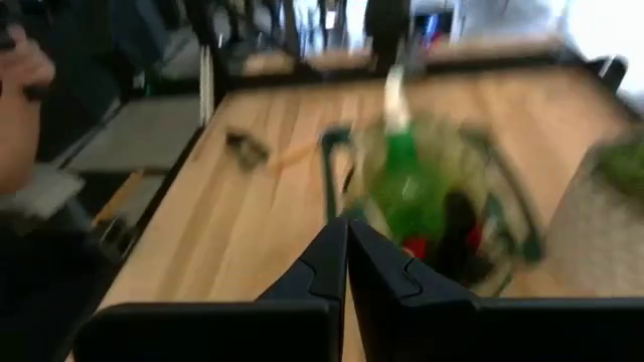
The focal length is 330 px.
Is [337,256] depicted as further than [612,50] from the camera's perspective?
No

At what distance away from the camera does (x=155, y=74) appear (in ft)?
2.67

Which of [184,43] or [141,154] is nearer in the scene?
[141,154]

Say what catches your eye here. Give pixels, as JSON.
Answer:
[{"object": "bag", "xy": [423, 191]}]

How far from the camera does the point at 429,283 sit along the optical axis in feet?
0.21

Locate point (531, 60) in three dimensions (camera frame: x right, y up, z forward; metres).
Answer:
(0.417, 0.234, 0.634)

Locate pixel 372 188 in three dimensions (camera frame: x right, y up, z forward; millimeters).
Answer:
(50, -8, 307)

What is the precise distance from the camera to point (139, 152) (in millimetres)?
2254

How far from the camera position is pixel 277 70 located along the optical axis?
0.75 m

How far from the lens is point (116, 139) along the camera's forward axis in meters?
2.42

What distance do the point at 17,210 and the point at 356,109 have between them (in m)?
0.70

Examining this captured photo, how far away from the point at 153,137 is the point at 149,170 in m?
0.40

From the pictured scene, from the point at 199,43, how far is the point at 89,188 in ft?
5.86

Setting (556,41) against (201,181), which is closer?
(201,181)

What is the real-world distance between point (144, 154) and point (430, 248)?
235.2cm

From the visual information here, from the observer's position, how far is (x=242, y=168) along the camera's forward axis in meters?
0.55

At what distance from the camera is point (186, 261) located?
1.399 feet

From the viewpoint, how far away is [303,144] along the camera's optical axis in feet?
1.83
